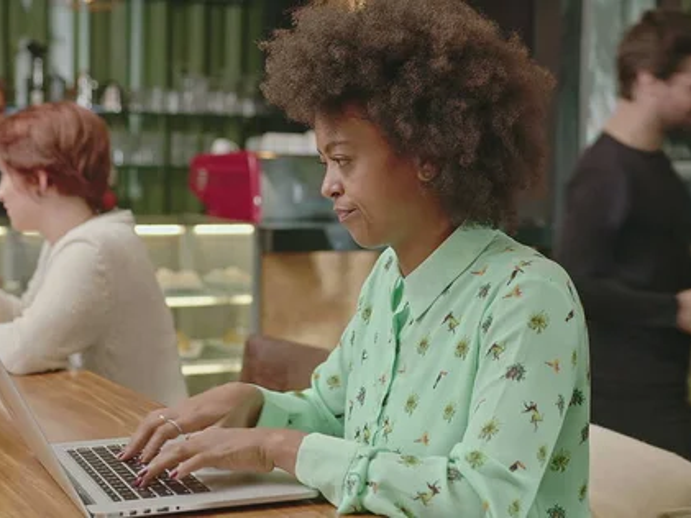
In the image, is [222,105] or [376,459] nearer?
[376,459]

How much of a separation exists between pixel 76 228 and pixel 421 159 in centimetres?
149

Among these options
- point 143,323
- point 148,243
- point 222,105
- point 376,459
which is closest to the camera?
point 376,459

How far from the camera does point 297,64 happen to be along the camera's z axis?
1.68m

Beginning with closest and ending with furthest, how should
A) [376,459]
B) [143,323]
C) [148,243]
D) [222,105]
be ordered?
[376,459], [143,323], [148,243], [222,105]

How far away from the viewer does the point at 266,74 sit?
1809mm

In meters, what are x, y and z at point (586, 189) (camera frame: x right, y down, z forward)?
(0.67, -0.19, 3.44)

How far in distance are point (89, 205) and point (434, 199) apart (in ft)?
5.45

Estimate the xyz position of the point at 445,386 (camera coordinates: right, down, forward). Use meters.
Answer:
(0.13, 0.16, 1.54)

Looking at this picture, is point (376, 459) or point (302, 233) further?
point (302, 233)

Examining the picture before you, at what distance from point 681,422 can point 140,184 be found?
4172 millimetres

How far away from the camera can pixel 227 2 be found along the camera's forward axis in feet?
23.7

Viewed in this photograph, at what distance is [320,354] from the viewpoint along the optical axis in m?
2.44

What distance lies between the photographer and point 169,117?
702cm

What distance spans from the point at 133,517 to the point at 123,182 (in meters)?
5.65

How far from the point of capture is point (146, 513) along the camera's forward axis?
1494 mm

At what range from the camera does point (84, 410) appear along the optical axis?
2.29m

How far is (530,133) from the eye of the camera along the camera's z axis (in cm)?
165

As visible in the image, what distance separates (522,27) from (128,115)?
8.57 ft

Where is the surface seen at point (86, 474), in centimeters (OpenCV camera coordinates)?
(-36, 30, 169)

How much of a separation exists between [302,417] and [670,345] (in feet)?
6.00

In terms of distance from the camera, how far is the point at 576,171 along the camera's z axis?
11.4 ft
